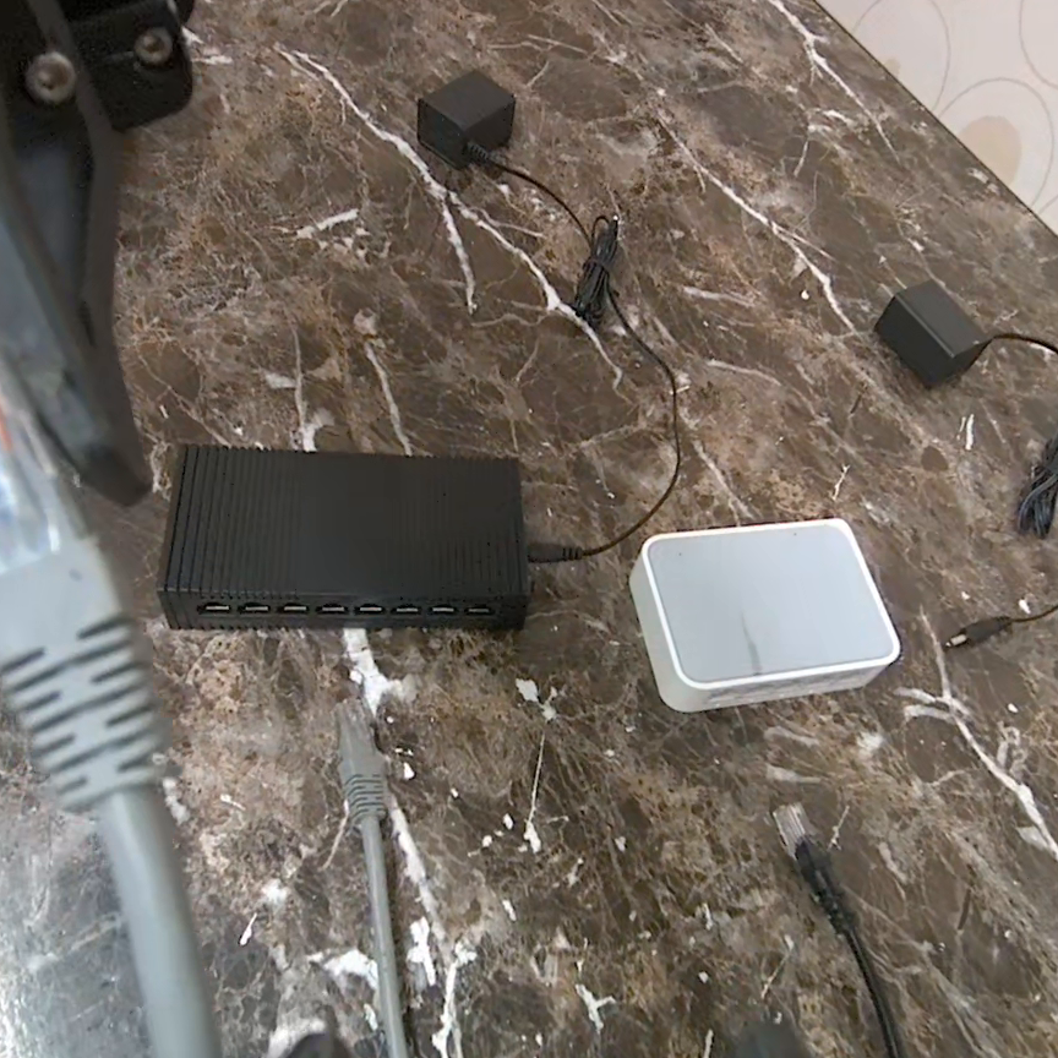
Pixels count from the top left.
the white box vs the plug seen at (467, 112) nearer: white box
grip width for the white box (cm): 7.4
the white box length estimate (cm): 10.7
